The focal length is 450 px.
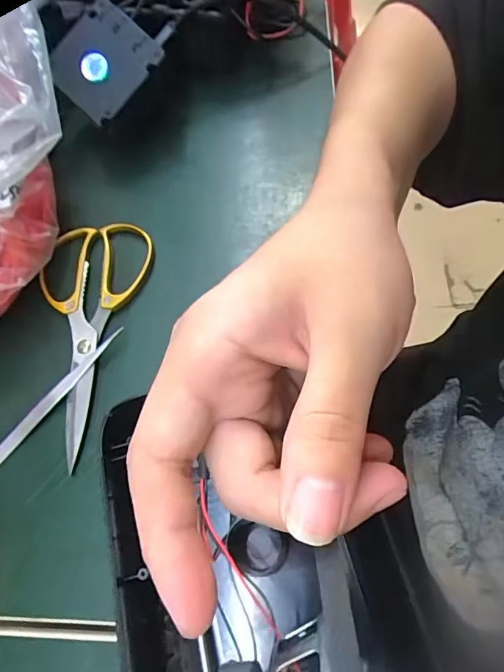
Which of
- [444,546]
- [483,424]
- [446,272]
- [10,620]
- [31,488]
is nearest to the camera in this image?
[10,620]

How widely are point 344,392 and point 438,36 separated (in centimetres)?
24.4

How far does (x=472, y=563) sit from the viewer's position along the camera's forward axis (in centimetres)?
35.9

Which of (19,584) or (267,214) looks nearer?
(19,584)

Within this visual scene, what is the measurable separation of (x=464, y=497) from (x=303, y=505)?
0.967 ft

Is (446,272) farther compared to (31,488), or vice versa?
(446,272)

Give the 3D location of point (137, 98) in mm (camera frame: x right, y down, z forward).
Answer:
(-92, -191, 364)

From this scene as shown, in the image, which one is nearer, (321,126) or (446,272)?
(321,126)

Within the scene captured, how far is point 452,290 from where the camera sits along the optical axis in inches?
44.88

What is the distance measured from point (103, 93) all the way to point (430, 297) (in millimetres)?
995

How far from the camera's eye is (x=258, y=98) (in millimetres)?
405

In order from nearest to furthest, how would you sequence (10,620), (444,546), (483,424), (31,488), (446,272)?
(10,620)
(31,488)
(483,424)
(444,546)
(446,272)

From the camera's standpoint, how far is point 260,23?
0.415m

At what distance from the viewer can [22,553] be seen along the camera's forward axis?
262 mm

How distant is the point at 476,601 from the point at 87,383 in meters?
0.332

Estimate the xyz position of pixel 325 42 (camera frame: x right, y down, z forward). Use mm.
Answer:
(67, -267, 411)

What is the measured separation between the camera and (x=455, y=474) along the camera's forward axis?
1.168ft

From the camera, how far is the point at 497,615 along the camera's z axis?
0.336m

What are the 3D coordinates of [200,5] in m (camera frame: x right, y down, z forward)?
(-0.043, -0.274, 0.374)

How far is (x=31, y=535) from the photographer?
0.874 ft

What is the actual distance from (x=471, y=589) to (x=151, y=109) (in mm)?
460

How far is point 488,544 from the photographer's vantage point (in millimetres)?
330

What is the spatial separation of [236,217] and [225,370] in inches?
9.85
